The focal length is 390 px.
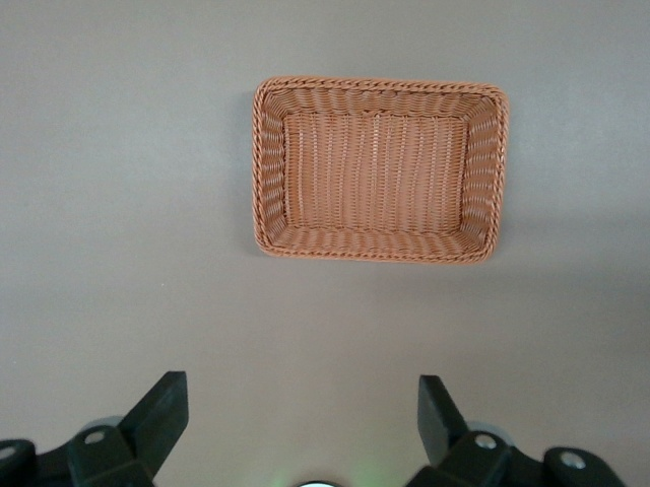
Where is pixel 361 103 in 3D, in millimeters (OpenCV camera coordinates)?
(47, -206, 562)

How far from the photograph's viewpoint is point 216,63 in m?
0.58

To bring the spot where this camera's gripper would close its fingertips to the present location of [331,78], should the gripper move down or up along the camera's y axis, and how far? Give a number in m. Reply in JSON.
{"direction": "up", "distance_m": 0.289}

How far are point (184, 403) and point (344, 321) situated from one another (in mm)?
510

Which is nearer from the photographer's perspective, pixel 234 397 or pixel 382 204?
pixel 382 204

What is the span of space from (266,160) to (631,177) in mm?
555

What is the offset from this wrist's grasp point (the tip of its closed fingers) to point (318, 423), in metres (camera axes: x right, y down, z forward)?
(-0.007, 0.245, 0.520)

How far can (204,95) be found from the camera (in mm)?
593

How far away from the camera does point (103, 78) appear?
59.2 centimetres

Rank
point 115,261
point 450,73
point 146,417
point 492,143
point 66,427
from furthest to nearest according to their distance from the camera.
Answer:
point 66,427 → point 115,261 → point 450,73 → point 492,143 → point 146,417

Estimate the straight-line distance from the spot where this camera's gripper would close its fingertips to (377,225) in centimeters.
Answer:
47.2

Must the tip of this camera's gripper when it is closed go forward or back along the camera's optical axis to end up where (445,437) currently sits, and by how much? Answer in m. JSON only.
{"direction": "back", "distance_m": 0.049}

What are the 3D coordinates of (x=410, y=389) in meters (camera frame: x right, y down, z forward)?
(0.141, 0.241, 0.669)

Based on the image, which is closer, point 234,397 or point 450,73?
point 450,73

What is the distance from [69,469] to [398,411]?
25.60 inches

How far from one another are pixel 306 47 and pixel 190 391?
0.59 metres

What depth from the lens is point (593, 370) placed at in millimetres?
656

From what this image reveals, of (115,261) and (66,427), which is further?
(66,427)

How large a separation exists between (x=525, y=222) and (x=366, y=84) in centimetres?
32.8

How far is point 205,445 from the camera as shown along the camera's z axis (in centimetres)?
69.7

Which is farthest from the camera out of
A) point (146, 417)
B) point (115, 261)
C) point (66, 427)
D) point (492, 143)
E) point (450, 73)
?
point (66, 427)

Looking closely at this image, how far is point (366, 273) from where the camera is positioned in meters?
0.64

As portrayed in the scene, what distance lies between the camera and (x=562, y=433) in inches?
26.63

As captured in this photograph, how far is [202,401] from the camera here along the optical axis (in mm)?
682

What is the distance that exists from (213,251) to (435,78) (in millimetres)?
432

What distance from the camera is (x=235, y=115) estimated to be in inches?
23.52

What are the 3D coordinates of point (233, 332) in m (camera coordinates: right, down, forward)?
(-0.159, 0.141, 0.658)
